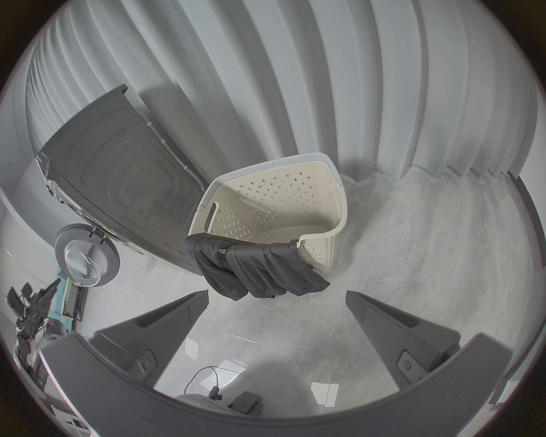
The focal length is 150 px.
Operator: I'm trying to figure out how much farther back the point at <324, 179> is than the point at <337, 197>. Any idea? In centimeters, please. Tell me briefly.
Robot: Roughly 11.0 cm farther from the camera.
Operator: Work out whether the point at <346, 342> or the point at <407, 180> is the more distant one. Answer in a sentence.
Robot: I think the point at <407, 180>.
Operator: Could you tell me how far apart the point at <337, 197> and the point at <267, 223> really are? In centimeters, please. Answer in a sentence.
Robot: The distance is about 41.4 cm.
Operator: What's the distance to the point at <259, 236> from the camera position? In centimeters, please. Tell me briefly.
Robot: Maybe 69.5 cm.
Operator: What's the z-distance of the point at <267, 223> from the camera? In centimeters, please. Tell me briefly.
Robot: About 66.4 cm from the camera.
